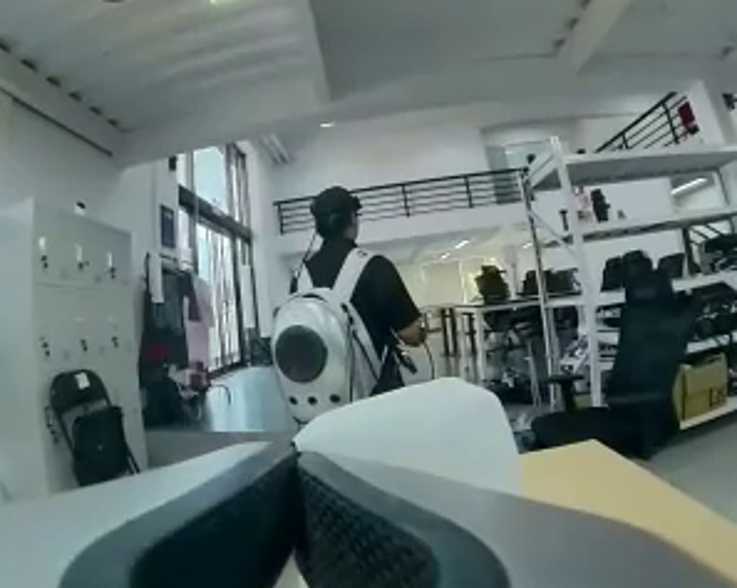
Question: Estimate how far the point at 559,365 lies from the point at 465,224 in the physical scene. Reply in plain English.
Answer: About 3.12 m apart.

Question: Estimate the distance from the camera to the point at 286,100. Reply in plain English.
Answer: 2.43 m.

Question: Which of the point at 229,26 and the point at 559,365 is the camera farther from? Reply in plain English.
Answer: The point at 559,365, I'd say.

